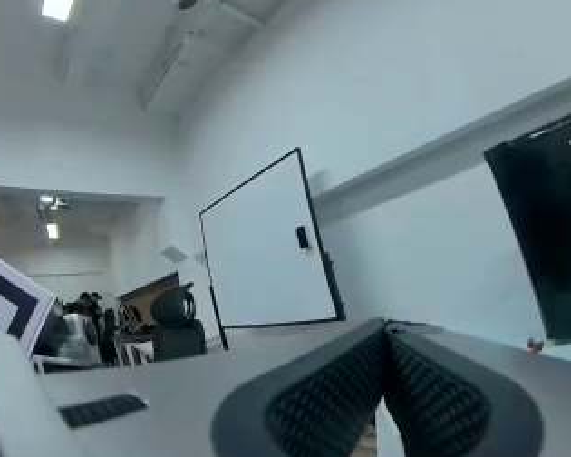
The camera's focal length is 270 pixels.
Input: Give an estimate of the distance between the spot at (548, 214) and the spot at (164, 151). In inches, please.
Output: about 131.4 in
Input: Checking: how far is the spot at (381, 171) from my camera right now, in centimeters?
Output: about 129.7 cm
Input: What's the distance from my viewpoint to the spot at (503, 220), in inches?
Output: about 35.6 in
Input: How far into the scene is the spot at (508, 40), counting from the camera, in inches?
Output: about 27.0 in
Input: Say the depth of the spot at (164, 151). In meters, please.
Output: about 3.029 m
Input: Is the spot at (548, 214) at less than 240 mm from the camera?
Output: no
